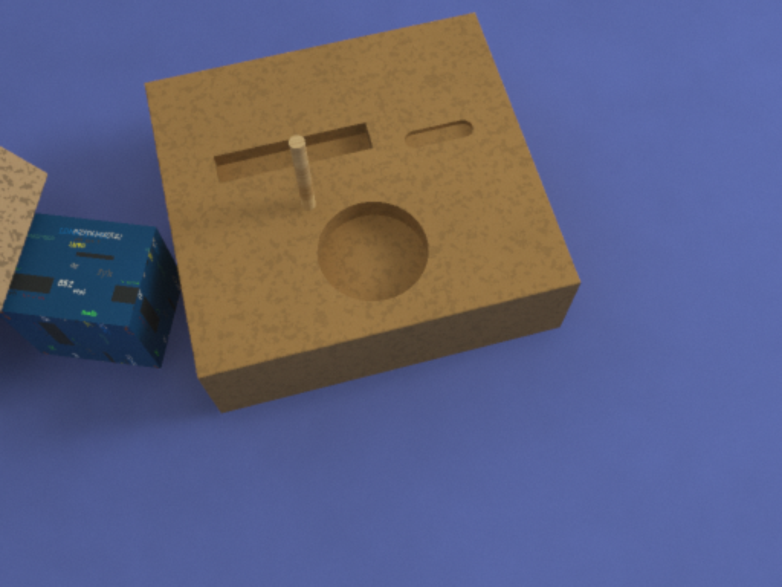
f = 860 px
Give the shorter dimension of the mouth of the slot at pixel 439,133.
Approx. 1.0 centimeters
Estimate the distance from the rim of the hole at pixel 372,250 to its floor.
Approx. 1.3 centimeters
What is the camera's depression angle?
Approx. 66°
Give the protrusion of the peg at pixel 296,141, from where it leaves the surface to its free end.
Approx. 5.3 centimeters
